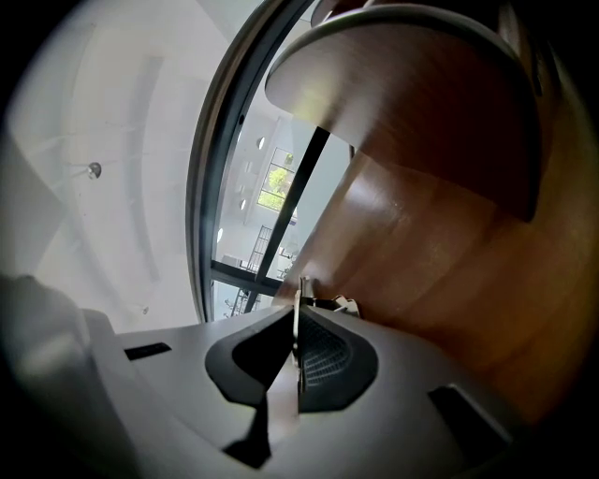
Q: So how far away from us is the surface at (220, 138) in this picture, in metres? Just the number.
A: 0.227
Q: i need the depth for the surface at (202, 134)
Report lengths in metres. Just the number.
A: 0.211
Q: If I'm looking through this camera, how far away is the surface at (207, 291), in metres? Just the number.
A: 0.473
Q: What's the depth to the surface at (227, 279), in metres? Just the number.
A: 0.465
